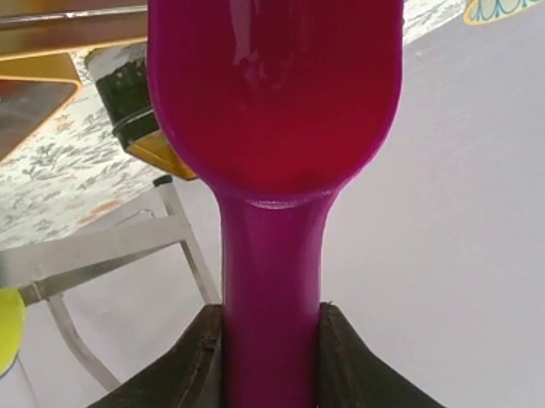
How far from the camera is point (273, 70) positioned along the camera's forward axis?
0.103 metres

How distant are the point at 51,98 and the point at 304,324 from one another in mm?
174

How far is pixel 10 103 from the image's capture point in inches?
10.14

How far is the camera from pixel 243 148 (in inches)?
4.16

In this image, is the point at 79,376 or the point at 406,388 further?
the point at 79,376

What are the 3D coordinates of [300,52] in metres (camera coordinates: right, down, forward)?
(0.005, -0.027, 0.103)

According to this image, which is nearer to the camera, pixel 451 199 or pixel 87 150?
pixel 87 150

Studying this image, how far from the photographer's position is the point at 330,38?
10.3cm

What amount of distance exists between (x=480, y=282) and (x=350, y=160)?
1.725 feet

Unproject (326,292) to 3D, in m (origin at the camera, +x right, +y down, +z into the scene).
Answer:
(0.062, 0.103, 0.661)

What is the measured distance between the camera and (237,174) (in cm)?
10.6

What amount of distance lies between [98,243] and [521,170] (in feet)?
1.372

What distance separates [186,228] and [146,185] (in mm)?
71

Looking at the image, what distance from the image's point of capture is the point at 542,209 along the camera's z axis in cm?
55.8

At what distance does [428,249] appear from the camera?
608 mm

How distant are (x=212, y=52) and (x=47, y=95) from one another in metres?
0.166

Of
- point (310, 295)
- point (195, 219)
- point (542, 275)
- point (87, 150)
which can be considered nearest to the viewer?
point (310, 295)

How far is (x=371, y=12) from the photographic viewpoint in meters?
0.103

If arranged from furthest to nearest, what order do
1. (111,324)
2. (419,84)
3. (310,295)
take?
(111,324) → (419,84) → (310,295)

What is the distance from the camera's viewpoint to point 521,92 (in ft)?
1.839

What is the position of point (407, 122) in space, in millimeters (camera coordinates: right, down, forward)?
(144, -86, 611)

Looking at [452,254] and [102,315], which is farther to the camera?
[102,315]

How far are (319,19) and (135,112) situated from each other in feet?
0.722
